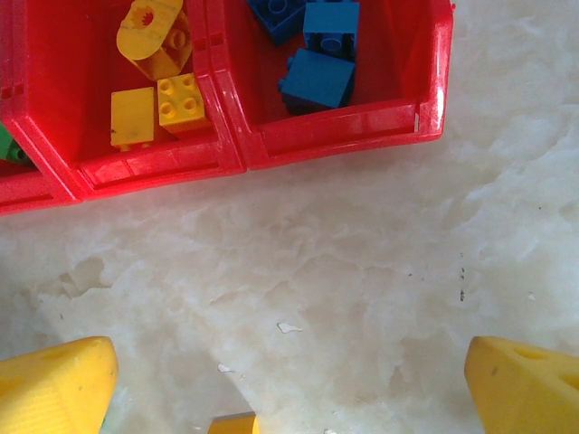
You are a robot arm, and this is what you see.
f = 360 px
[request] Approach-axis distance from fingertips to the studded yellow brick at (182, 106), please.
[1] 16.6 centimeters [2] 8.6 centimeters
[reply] 1
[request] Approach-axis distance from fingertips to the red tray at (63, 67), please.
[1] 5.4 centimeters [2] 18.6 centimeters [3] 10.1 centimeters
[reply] 2
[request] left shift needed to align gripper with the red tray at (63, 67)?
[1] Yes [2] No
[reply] 1
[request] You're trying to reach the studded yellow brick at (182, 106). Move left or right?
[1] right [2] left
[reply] 2
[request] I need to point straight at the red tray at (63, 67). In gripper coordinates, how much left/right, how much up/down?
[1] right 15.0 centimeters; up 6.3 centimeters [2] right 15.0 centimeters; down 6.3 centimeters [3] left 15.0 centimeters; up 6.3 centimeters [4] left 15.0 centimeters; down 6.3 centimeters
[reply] 3
